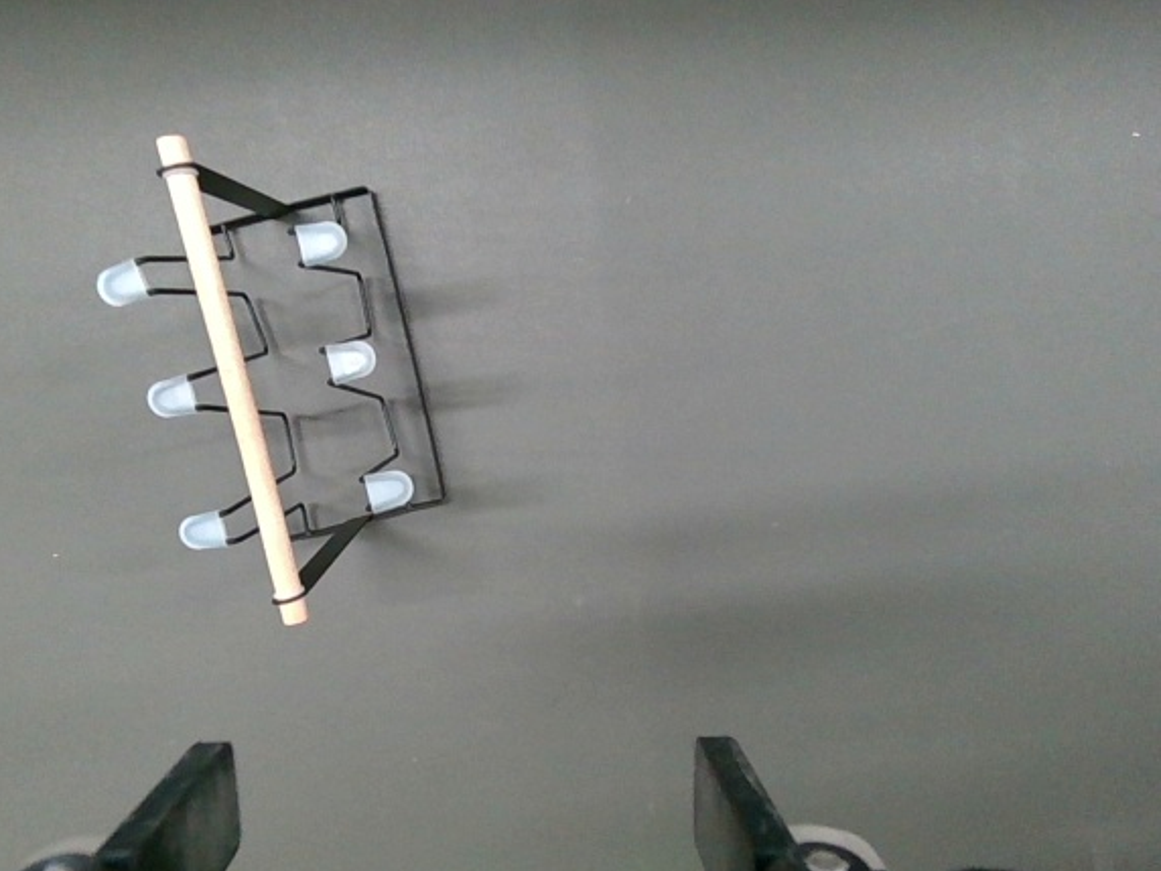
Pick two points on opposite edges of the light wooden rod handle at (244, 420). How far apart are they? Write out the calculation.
True size ≈ 24.5 cm
Opposite edges: (170, 136), (297, 621)
Apparent size = √((297 - 170)² + (621 - 136)²) = 501 px
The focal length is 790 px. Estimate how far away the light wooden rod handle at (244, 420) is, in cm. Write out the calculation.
Depth = focal length · true size / apparent size = 790 · 24.5 / 501 = 38.6 cm
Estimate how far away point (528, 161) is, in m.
0.54
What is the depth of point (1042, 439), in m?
0.57
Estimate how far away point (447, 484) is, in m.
0.58
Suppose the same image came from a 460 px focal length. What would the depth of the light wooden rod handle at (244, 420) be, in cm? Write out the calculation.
Depth = focal length · true size / apparent size = 460 · 24.5 / 501 = 22.5 cm
